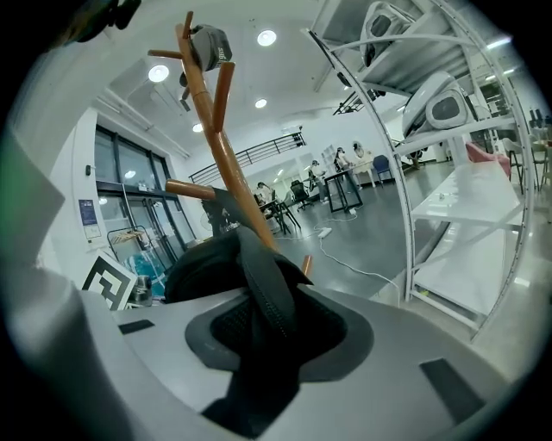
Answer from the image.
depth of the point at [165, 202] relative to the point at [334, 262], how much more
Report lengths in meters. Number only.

2.25

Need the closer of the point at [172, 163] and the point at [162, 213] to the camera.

point at [162, 213]

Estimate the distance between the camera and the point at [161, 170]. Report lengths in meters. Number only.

3.60

